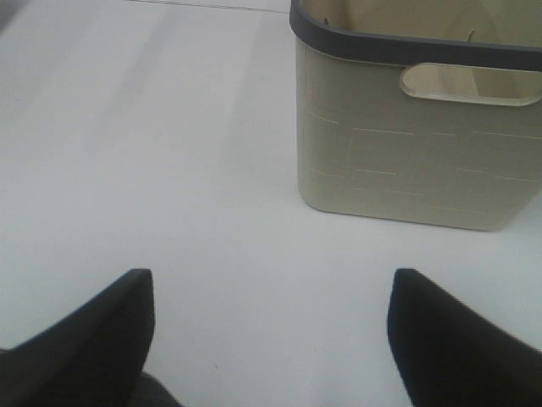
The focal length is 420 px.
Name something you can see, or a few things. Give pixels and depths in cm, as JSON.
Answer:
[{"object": "beige basket", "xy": [406, 162], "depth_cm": 34.9}]

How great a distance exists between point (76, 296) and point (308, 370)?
8.13 inches

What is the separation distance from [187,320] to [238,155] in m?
0.19

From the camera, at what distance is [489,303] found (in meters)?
0.37

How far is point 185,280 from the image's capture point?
1.245 feet

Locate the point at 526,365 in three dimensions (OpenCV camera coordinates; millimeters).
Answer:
(43, 30, 73)

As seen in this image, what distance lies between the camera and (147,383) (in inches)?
12.74

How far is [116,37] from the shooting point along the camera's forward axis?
61.9cm

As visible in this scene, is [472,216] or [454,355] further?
[472,216]

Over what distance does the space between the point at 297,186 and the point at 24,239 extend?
270mm

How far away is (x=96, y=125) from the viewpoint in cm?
50.4

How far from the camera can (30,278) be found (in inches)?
14.91

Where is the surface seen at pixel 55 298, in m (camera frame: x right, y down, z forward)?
(-0.185, 0.095, 0.367)

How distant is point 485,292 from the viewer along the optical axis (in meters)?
0.38

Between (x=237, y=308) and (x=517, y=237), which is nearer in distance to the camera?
(x=237, y=308)

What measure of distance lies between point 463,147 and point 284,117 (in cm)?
23.8

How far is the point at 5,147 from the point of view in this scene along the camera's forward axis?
480 mm

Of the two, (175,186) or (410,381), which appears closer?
(410,381)
